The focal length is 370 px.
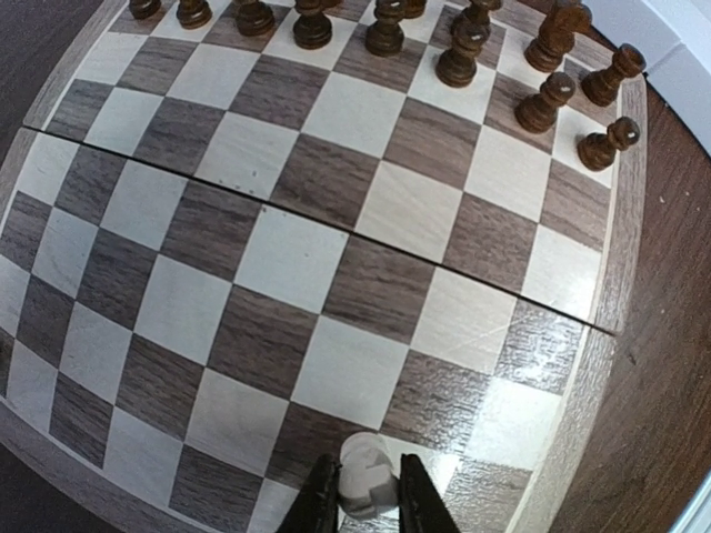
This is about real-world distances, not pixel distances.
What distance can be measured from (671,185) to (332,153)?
0.625ft

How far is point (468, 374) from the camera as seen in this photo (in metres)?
0.118

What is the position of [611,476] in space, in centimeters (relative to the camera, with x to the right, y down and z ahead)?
(12.3, 10.0, 14.1)

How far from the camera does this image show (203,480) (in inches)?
4.33

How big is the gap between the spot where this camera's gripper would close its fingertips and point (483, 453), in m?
0.047

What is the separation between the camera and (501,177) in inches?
4.99

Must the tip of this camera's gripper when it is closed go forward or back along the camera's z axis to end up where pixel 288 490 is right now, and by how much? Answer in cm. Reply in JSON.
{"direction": "forward", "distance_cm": 1.8}

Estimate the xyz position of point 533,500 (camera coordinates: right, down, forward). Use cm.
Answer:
(6.3, 8.4, 11.5)

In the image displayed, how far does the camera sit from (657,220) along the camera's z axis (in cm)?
15.7

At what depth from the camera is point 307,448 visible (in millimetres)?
113

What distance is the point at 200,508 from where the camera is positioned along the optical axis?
109 millimetres

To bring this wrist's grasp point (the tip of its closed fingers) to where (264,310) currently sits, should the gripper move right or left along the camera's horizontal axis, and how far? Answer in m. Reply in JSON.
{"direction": "left", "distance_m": 0.034}

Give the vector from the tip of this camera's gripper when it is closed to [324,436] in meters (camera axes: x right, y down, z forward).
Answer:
(-0.014, -0.001, 0.021)

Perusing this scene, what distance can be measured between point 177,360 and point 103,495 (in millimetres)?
72

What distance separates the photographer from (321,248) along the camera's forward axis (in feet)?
0.395

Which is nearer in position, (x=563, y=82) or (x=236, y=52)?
(x=563, y=82)

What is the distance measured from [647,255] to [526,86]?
106 mm

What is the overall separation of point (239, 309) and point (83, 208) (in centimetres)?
8.0

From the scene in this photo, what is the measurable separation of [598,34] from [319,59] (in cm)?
18.2

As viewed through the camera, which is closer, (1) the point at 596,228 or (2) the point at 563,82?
(2) the point at 563,82

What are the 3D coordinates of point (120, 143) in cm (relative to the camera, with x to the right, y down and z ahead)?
(-9.8, -5.3, 12.1)

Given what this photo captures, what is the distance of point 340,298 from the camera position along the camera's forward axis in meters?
0.119

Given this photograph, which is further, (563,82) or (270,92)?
(270,92)

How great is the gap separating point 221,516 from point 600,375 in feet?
0.493

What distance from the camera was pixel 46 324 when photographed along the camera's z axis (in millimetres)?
112
